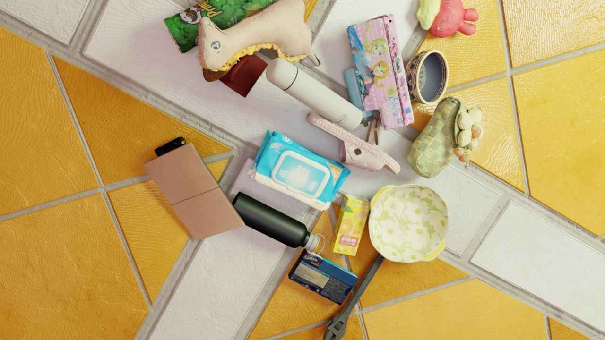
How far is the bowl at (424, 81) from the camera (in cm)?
92.7
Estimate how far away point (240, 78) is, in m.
0.83
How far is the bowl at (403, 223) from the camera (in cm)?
100.4
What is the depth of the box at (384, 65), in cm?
90.4
